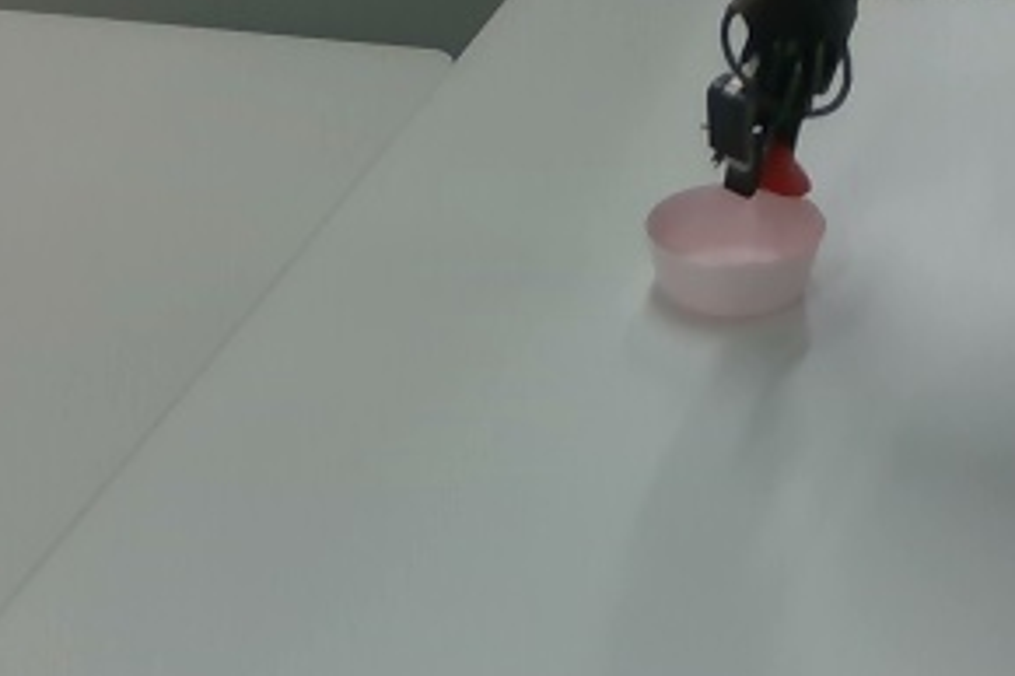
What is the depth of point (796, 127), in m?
1.39
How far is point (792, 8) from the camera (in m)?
1.27
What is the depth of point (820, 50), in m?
1.33
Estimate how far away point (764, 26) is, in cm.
128.3
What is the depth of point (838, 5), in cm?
126.9
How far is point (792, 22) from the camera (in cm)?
127.4
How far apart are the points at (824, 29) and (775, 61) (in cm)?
3.5
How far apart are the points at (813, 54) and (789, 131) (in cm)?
7.4
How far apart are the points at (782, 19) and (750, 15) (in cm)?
2.2
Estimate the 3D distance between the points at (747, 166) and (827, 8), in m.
0.13
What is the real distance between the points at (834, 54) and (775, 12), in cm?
11.2
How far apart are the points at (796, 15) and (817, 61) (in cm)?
6.9
